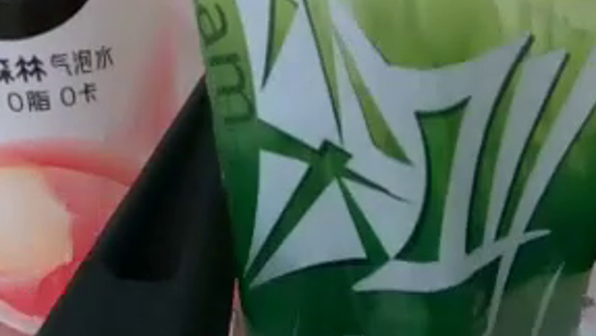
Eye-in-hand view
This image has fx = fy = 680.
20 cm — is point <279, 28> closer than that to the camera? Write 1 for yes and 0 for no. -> 1
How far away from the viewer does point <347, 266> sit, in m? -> About 0.084 m.
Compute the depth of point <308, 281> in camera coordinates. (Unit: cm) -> About 8.8 cm.
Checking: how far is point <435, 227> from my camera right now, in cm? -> About 7.9 cm.
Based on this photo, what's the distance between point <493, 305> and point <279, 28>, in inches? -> About 1.7 in.
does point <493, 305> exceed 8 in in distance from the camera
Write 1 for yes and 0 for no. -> 0
